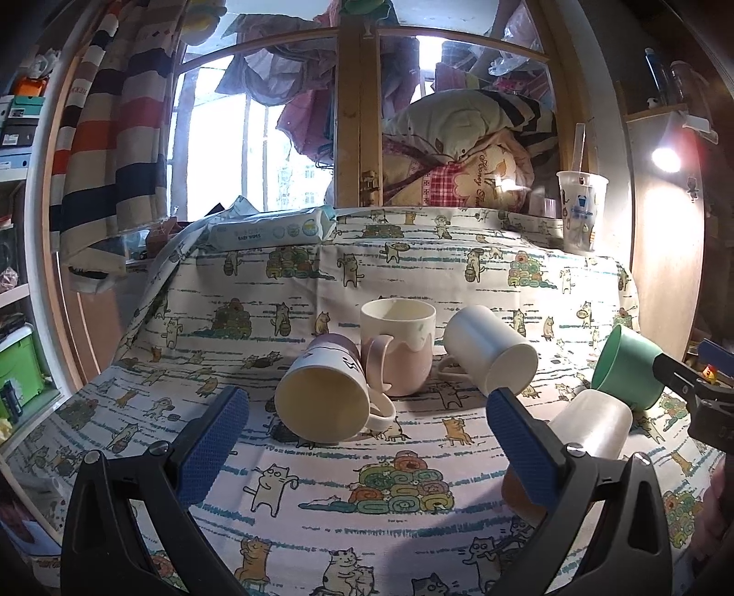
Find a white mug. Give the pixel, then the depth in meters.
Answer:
[491,355], 0.262 meters

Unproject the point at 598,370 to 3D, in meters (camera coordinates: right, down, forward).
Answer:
(0.302, 0.082, 0.267)

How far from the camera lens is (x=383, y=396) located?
0.900 ft

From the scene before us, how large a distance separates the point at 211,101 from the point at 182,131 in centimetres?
71.7

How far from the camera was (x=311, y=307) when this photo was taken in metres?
0.431

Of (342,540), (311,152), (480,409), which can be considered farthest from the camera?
(311,152)

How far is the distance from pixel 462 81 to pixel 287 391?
3.969 feet

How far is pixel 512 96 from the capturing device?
49.2 cm

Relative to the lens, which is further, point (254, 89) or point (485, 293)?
point (254, 89)

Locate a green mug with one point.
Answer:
[625,373]

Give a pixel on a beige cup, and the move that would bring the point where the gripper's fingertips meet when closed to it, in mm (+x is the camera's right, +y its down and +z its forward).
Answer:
(592, 426), offset (155, 47, 2)

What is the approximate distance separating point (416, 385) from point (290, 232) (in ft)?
0.943

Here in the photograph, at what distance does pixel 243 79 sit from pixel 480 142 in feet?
2.278

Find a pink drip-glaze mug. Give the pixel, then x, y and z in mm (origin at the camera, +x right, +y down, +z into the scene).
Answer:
(397, 350), at (31, 43, 275)

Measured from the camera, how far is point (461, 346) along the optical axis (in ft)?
1.034

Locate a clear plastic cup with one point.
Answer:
(581,213)

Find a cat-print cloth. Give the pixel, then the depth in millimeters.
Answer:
(367, 527), 146 millimeters

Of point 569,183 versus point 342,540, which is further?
point 569,183

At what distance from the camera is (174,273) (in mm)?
398

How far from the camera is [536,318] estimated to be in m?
0.430

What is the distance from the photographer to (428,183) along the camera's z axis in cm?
56.4

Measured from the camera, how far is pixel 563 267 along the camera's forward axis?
0.419 m

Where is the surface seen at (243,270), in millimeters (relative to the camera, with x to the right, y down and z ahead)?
(-198, -60, 426)
